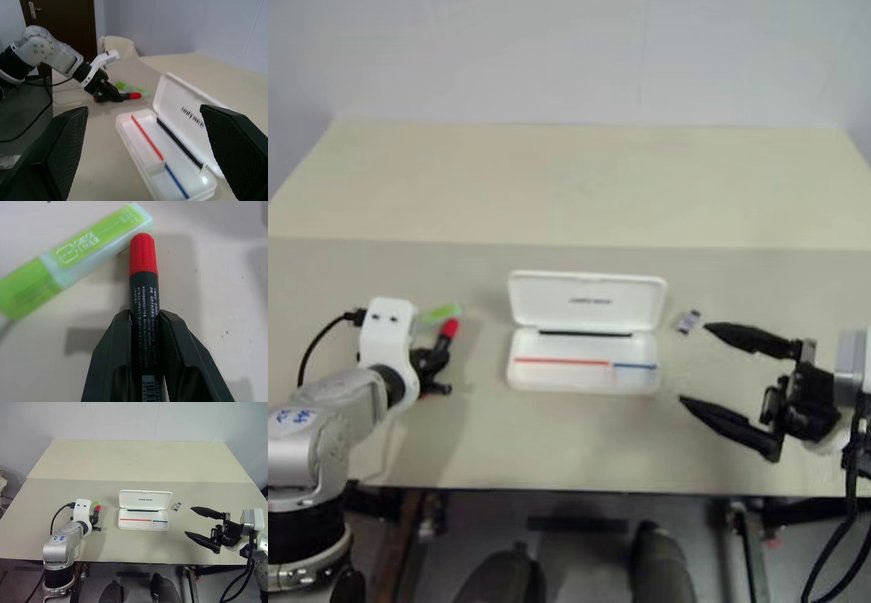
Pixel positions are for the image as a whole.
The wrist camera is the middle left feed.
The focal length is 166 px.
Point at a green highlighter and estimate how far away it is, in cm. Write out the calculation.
Position in the image: (71, 259)
Opposite edges: (63, 243), (83, 276)
Size in pixels = √((83 - 63)² + (276 - 243)²) = 39 px
Physical size ≈ 2.4 cm
Distance from the camera = focal length × physical size / size in pixels = 166 × 2.4 / 39 = 10.2 cm
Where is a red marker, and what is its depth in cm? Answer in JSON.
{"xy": [144, 306], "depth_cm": 9.1}
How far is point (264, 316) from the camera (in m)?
0.105
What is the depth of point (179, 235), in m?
0.126
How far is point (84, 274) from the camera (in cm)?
10.9
